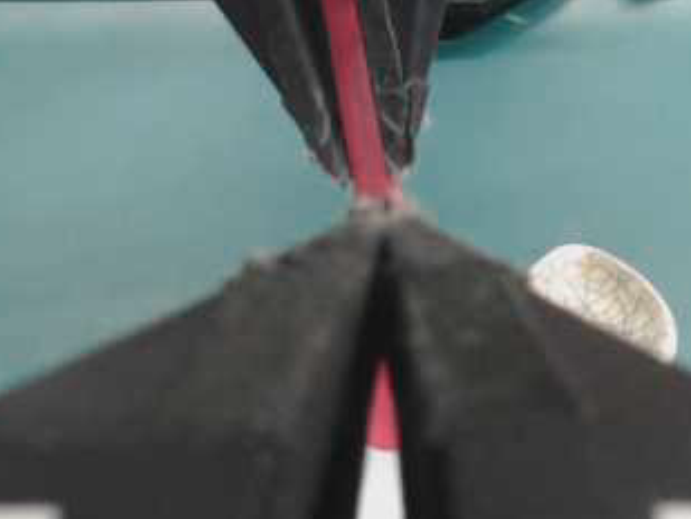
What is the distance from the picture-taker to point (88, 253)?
607 millimetres

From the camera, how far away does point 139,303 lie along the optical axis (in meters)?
0.582

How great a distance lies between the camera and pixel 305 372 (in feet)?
0.251

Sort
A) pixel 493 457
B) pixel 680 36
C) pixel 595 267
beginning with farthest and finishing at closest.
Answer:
pixel 680 36
pixel 595 267
pixel 493 457

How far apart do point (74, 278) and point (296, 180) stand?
11.1 cm

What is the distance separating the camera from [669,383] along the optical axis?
73mm

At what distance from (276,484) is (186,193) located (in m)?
0.579

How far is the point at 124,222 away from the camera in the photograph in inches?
24.56

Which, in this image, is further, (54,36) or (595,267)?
(54,36)

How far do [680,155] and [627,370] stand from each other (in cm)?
59.6

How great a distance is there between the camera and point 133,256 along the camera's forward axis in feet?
1.991

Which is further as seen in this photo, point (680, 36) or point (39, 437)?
point (680, 36)

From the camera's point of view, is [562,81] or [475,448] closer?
[475,448]

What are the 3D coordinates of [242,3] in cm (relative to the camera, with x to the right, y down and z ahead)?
(-2.5, -6.2, 34.1)

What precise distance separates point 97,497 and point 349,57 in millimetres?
289

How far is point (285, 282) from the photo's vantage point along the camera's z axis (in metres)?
0.095

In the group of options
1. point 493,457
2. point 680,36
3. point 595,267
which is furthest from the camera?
point 680,36

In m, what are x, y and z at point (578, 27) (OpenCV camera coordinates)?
(0.123, -0.123, 0.749)

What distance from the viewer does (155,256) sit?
60.7cm

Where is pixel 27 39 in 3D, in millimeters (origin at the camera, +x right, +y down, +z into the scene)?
(-168, -117, 753)

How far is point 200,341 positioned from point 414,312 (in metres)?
0.015

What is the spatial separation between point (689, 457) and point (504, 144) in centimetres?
60.7

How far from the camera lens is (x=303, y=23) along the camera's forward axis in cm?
34.4
